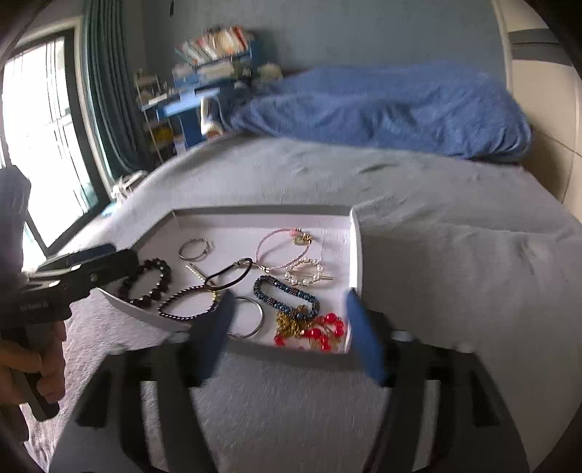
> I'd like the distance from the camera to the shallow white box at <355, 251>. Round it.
21 cm.
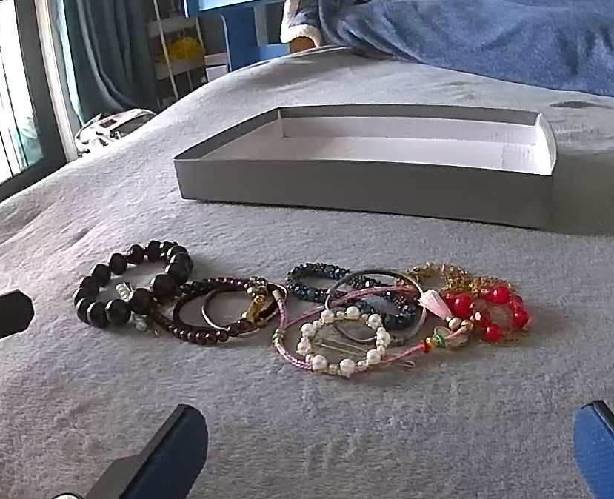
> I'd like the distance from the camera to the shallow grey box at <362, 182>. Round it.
30 cm.
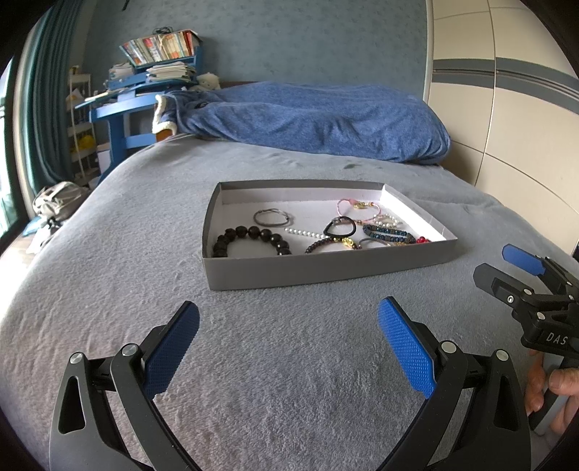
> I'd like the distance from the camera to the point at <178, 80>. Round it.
84 cm.
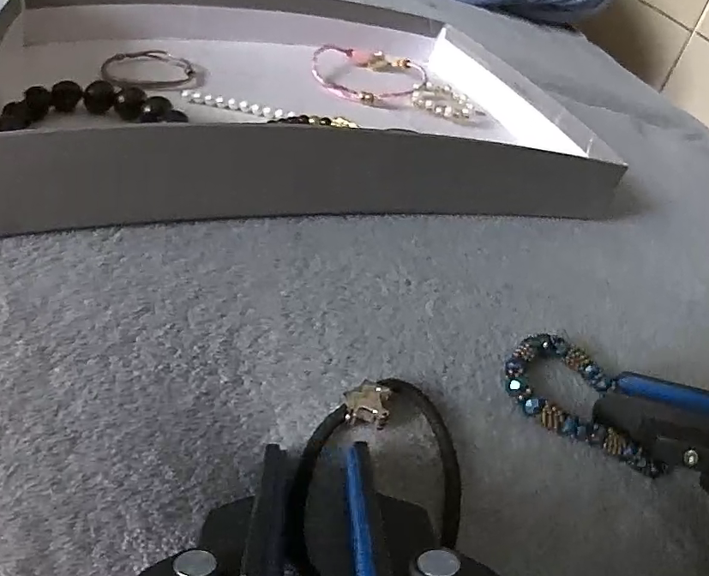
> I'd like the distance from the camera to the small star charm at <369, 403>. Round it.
13 cm.
